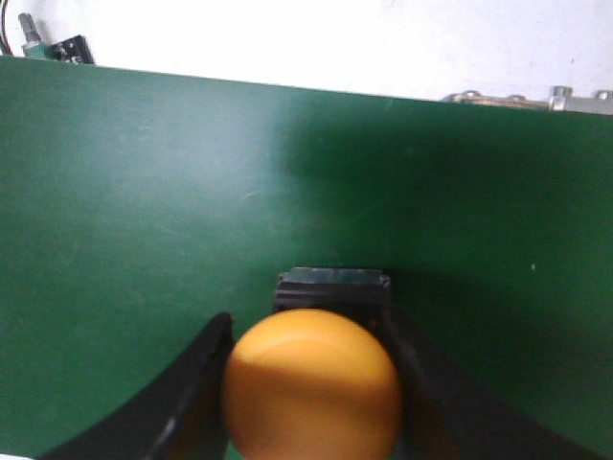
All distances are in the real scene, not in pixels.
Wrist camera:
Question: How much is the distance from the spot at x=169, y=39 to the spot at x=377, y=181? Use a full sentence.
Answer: The 3D distance between the spot at x=169, y=39 and the spot at x=377, y=181 comes to 13.5cm.

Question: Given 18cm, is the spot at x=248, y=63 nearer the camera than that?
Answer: No.

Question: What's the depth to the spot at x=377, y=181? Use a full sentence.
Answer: The spot at x=377, y=181 has a depth from the camera of 16.5cm.

